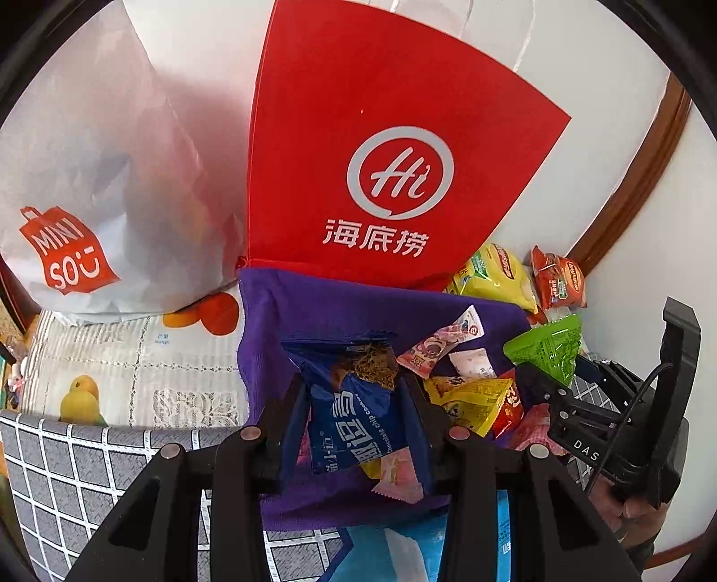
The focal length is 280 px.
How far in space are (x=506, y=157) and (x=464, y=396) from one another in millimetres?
201

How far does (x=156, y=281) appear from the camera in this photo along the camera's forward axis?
184 mm

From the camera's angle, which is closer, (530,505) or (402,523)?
(530,505)

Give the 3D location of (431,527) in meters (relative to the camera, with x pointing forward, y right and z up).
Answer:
(0.145, 0.055, -0.153)

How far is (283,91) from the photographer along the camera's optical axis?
0.12 m

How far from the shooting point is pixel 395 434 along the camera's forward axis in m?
0.11

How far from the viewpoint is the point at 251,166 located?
0.16 m

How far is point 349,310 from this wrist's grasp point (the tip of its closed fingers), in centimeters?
14.7

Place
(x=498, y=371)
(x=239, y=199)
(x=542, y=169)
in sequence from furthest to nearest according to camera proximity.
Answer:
(x=542, y=169) → (x=498, y=371) → (x=239, y=199)

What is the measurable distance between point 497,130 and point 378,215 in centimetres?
12.2

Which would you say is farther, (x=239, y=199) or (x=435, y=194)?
(x=239, y=199)

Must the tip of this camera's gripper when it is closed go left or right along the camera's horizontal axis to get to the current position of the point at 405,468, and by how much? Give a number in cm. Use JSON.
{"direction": "right", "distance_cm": 3.5}

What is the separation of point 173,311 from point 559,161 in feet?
1.90

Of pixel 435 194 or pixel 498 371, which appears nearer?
pixel 435 194

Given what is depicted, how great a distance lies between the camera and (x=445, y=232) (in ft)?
0.79

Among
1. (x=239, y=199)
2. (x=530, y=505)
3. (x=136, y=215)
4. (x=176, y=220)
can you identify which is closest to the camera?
(x=530, y=505)

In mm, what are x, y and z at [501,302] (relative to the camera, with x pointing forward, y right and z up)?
(330, 198, 12)

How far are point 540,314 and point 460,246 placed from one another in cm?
28.9

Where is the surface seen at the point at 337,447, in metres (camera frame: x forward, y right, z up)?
(0.108, -0.007, -0.058)

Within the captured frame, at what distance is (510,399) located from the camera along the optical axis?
0.793 feet

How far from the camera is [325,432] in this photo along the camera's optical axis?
0.351 feet

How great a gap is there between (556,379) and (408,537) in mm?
163

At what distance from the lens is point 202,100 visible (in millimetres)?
180

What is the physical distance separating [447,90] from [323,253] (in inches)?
6.84

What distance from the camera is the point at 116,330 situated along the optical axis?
203 mm

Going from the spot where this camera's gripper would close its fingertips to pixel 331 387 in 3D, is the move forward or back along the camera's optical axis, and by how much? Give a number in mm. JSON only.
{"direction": "back", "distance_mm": 23}

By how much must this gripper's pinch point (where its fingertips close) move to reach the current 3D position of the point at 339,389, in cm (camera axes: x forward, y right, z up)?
(-2.4, -0.5, 0.4)
